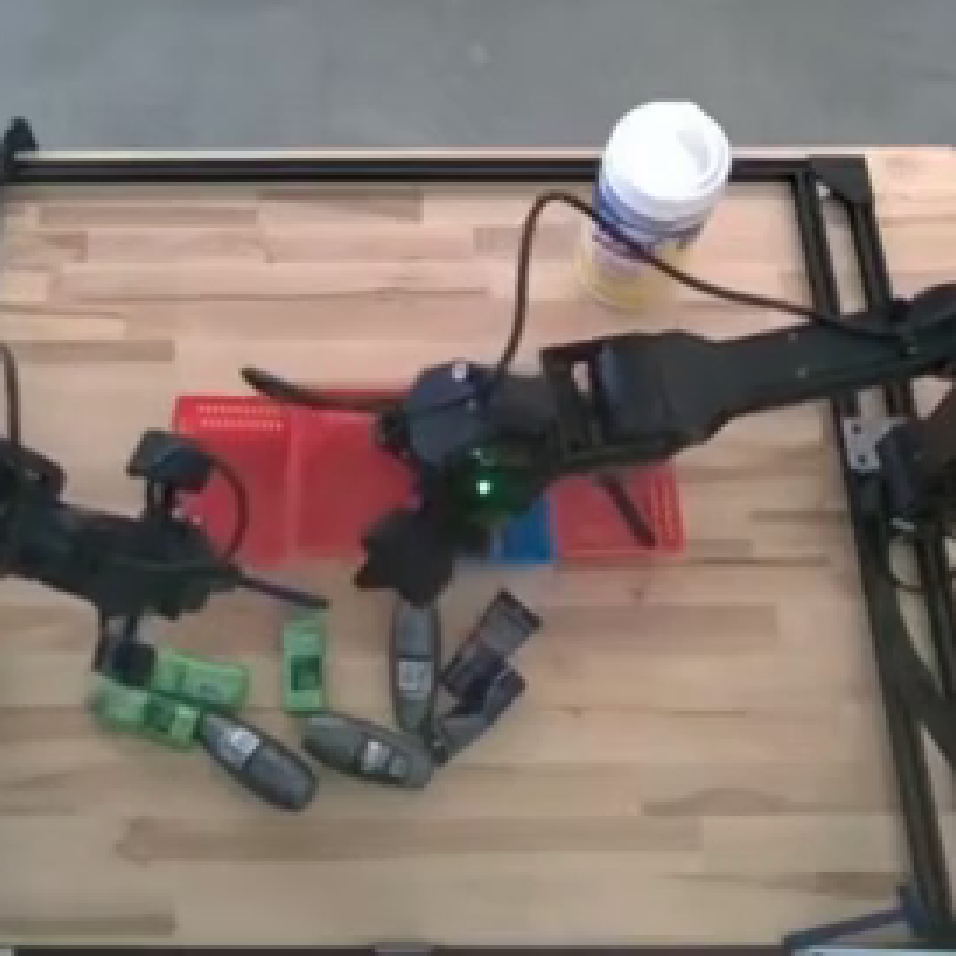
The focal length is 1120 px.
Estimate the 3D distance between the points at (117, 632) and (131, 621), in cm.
1.3
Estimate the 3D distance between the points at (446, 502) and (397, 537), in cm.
6.3
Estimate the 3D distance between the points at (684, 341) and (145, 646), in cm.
43.2
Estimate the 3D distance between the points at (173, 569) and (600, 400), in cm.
30.9
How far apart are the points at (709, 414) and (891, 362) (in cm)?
10.7
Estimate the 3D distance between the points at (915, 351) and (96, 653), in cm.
59.2
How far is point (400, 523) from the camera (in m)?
0.712
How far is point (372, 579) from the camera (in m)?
0.789
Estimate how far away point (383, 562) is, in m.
0.708
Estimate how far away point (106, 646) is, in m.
0.816
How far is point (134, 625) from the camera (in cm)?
82.2
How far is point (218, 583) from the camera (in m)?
0.864
